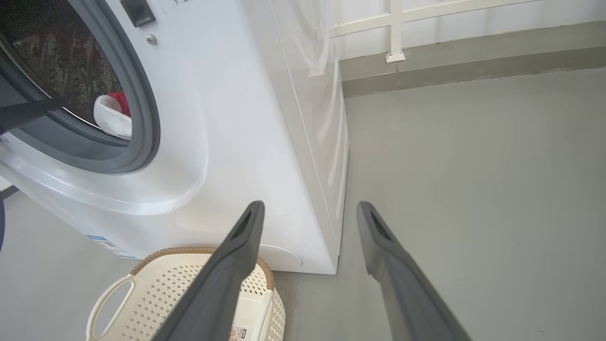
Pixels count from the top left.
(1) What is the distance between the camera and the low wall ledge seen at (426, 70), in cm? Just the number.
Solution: 81.8
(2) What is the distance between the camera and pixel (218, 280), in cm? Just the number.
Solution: 6.7
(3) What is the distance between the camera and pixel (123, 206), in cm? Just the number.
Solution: 39.5
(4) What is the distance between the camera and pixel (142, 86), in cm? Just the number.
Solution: 22.7
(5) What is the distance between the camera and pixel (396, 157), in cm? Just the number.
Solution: 62.7
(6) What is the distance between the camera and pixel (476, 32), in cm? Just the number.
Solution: 91.6
